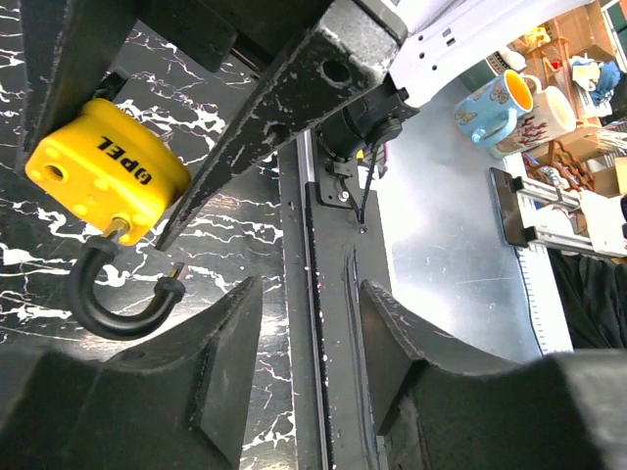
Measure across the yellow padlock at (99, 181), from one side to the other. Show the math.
Actual span ≈ 4.2 cm
Edge pixels: (75, 213), (143, 127)
Apparent span = √((143 − 75)² + (213 − 127)²) = 110 px
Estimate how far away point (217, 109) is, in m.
0.466
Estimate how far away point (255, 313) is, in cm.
13.7
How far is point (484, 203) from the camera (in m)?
0.727
